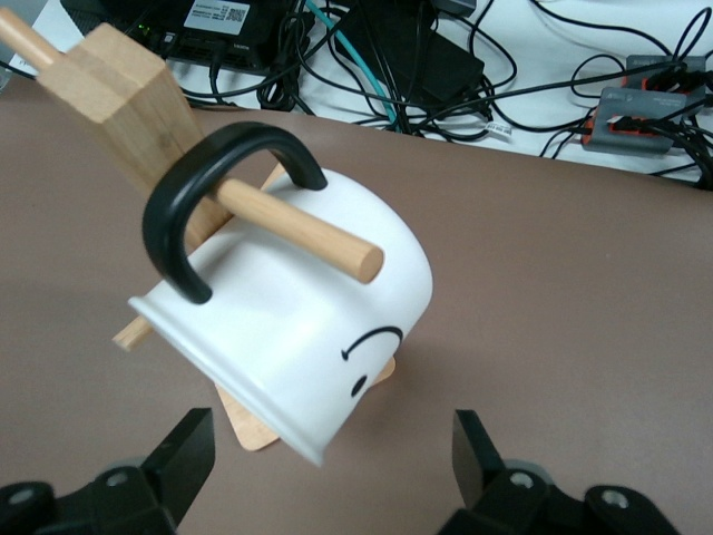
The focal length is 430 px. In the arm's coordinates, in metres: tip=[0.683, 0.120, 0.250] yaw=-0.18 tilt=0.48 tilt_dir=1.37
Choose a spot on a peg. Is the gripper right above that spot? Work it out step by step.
Peg: at (301, 227)
Where the gripper would land: (332, 435)
Offset right in the picture ≈ -0.003 m
Offset up in the picture ≈ 0.046 m
Picture right, in the arm's axes = (cos(yaw), sin(yaw)) = (cos(-0.18), sin(-0.18)) = (0.984, -0.179)
Picture up, in the arm's axes = (-sin(yaw), cos(yaw)) = (0.179, 0.984)
Move = offset right × picture right + offset up × picture up = -0.003 × (0.984, -0.179) + 0.046 × (0.179, 0.984) = (0.005, 0.046) m
New position = tip + move = (0.683, 0.120) + (0.005, 0.046) = (0.688, 0.166) m
Distance to move = √(0.005² + 0.046²) = 0.046 m
Lined up (within 0.02 m)? 0.046 ≥ 0.02, so no
